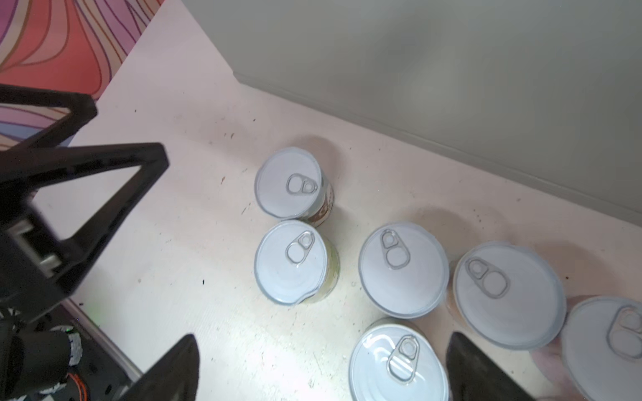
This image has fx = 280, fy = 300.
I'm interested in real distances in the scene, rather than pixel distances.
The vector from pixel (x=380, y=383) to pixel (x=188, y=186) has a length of 0.330 meters.
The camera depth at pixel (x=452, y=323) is 0.276 meters.
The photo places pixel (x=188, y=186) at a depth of 0.399 meters.
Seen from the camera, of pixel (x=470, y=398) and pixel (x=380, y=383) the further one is pixel (x=380, y=383).
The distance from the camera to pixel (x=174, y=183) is 0.406 meters.
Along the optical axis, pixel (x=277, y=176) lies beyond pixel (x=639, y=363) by 0.106 meters.
